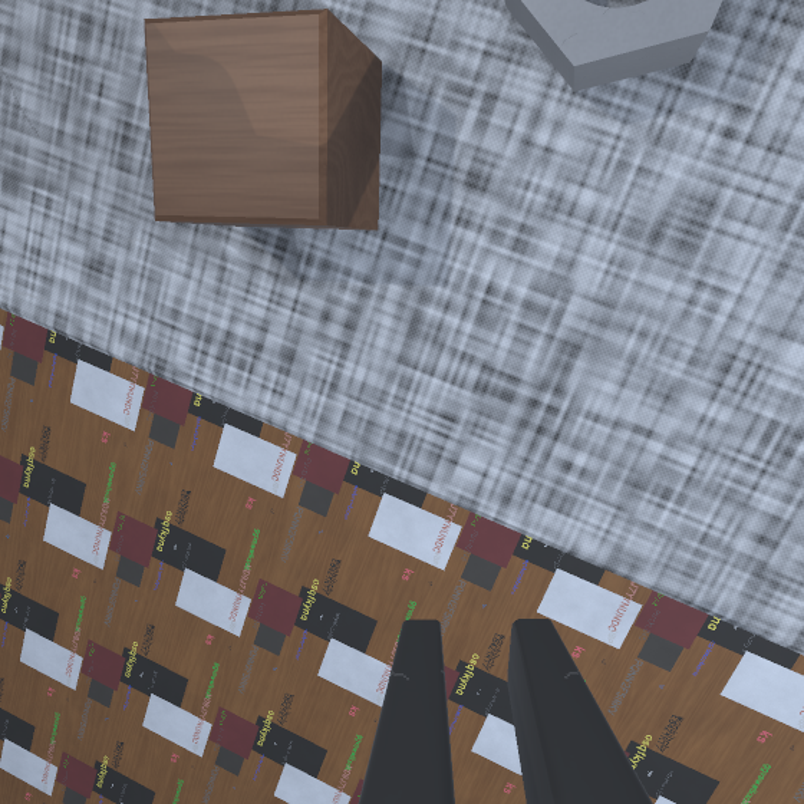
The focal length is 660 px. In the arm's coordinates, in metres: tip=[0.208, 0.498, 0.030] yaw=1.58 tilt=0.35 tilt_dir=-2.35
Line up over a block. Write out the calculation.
Block: pixel (263, 121)
Spot straight below the gripper: (514, 493)
Gap right in the picture ≈ -0.043 m
Gap up in the picture ≈ 0.079 m
Picture right, in the arm's axes = (cos(yaw), sin(yaw)) = (cos(1.58), sin(1.58)) = (-0.009, 1.000)
Picture up, in the arm's axes = (-sin(yaw), cos(yaw)) = (-1.000, -0.009)
Move = gap right * picture right + gap up * picture up = -0.043 * (-0.009, 1.000) + 0.079 * (-1.000, -0.009) = (-0.079, -0.044) m
New position = tip + move = (0.208, 0.498) + (-0.079, -0.044) = (0.129, 0.454) m
Distance to move = sqrt((-0.079)^2 + (-0.044)^2) = 0.090 m
Lined up before moving (within 0.02 m)? 0.090 >= 0.02, so no
